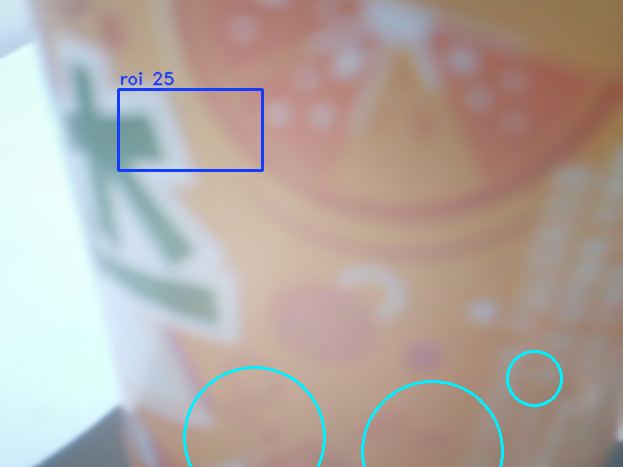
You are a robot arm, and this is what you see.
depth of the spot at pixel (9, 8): 54 centimeters.
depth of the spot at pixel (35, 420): 23 centimeters.
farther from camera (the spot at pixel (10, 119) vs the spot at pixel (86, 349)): The spot at pixel (10, 119).
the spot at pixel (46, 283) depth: 29 centimeters.
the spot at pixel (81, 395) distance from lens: 24 centimeters.
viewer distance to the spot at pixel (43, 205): 35 centimeters.
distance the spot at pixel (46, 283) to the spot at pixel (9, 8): 37 centimeters.
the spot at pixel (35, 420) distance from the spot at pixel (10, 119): 29 centimeters.
